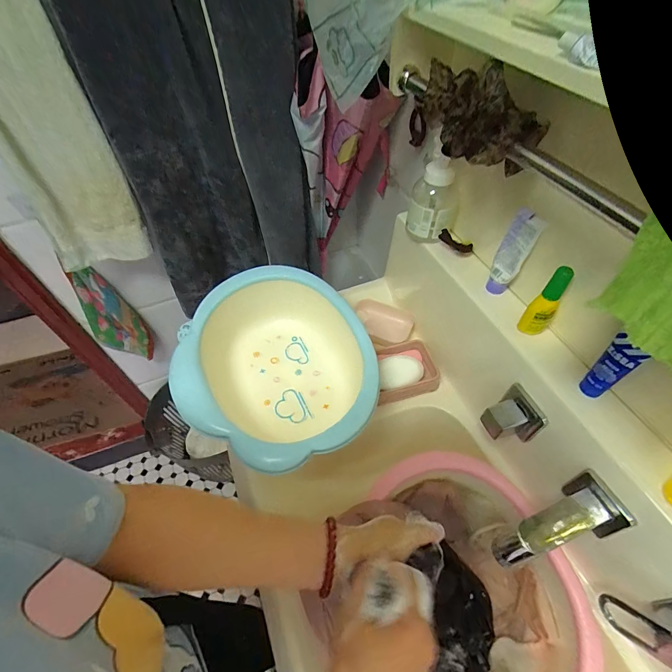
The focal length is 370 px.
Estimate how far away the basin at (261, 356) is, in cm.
57.5
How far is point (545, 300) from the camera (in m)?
0.422
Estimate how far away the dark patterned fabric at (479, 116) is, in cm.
36.1
